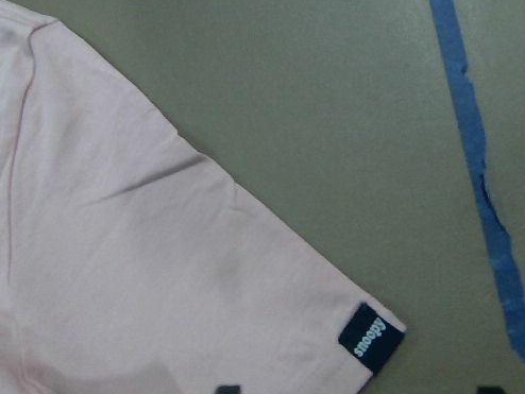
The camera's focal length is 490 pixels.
(1) From this vantage point, how far off is the small black tag located at 370,338?
Solution: 20.1cm
(2) How much jaw opening does the small black tag located at 370,338 require?
Solution: 2.1cm
